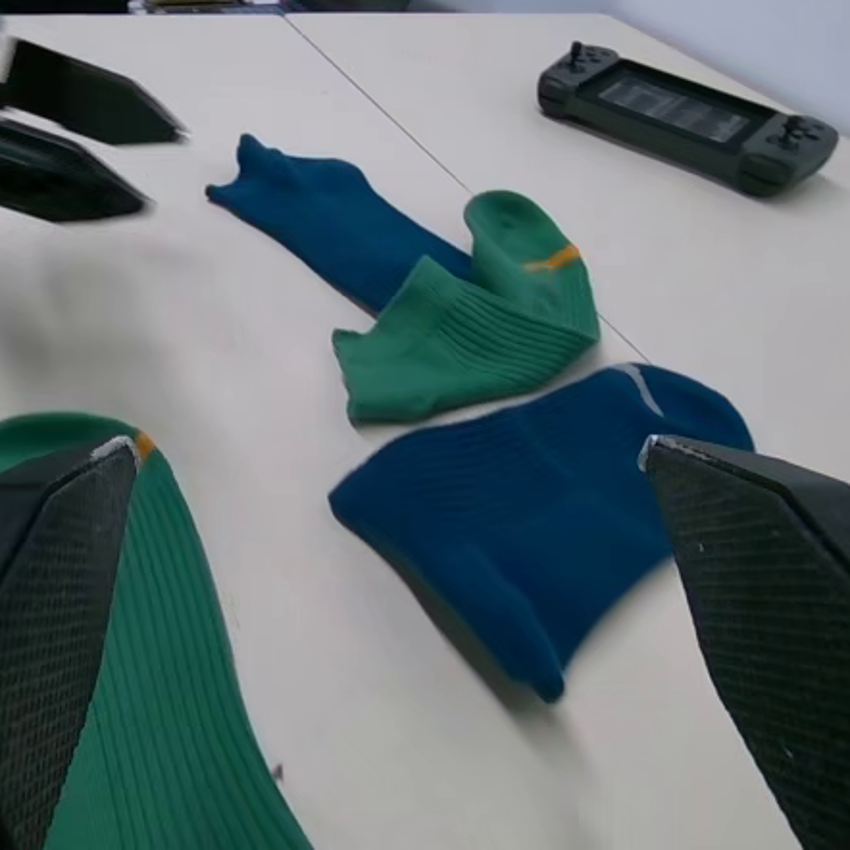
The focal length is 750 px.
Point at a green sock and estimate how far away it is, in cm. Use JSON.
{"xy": [454, 341], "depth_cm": 31.9}
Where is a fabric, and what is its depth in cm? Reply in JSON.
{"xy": [522, 514], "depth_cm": 25.3}
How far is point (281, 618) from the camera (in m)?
0.226
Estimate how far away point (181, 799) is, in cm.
18.0
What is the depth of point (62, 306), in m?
0.327
